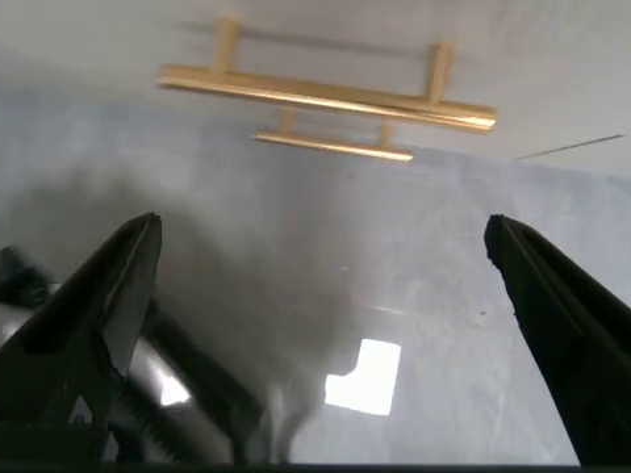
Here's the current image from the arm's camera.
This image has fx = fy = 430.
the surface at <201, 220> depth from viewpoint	0.63 metres
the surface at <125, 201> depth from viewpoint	0.62 metres
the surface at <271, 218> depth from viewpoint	0.62 metres
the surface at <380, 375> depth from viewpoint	0.66 metres
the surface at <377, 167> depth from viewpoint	0.62 metres
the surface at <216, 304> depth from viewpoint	0.66 metres
